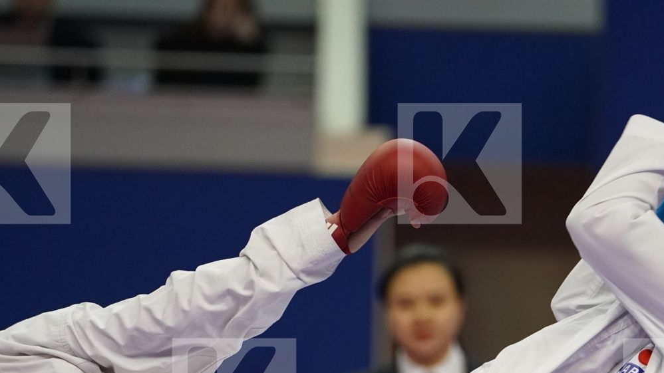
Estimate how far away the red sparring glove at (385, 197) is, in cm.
850.0
